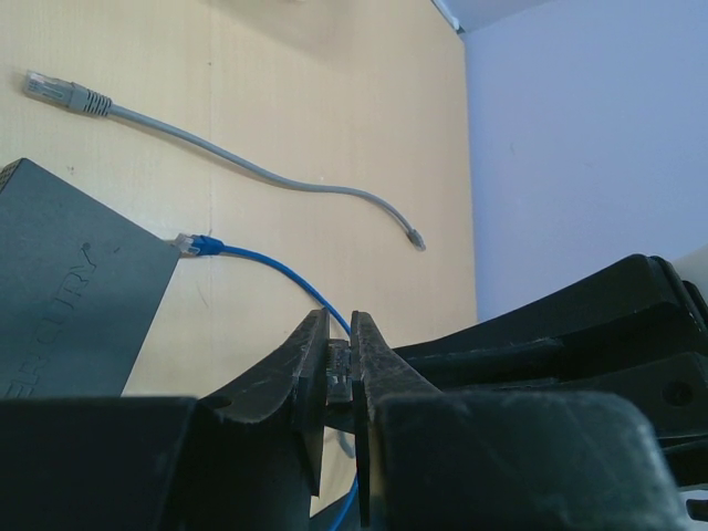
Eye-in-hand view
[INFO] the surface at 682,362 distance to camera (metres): 0.123
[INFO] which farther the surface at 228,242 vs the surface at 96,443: surface at 228,242
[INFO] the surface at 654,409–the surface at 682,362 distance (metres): 0.016
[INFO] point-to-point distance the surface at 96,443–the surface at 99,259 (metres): 0.247
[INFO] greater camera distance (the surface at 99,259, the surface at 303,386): surface at 99,259
